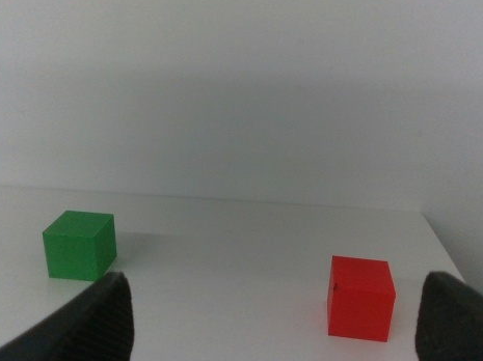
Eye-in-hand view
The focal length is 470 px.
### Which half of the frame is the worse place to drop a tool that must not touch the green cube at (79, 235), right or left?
Left.

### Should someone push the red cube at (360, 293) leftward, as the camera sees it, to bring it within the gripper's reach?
Yes.

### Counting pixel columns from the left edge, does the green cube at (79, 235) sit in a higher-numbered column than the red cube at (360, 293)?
No.

